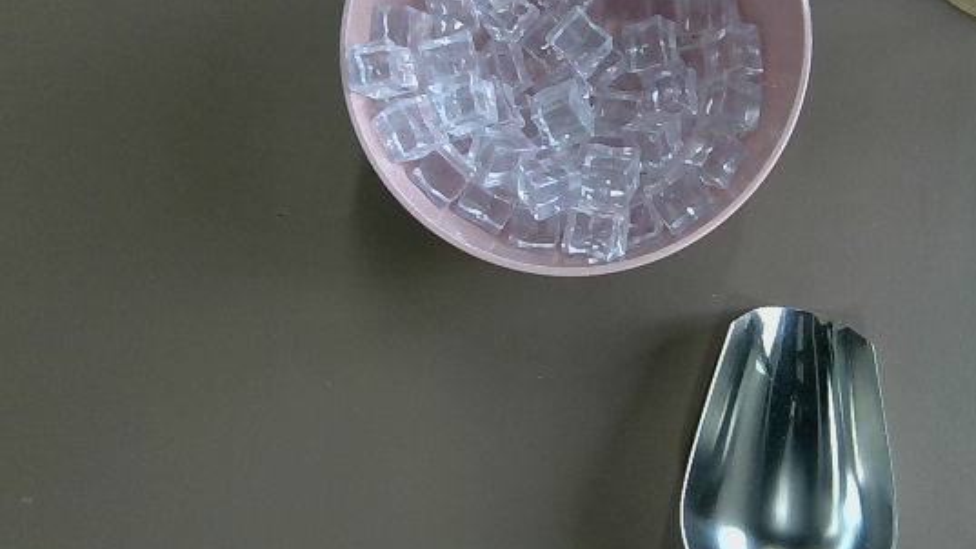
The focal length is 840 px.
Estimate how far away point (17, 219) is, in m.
0.466
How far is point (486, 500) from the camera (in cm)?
43.4
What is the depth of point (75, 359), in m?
0.456
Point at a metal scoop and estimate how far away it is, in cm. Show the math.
Position in the image: (789, 511)
Endpoints: (682, 495), (893, 495)
Span in pixels = 893 − 682 = 211 px
True span ≈ 9.7 cm
Depth = focal length × true span / span in pixels = 840 × 9.7 / 211 = 38.6 cm
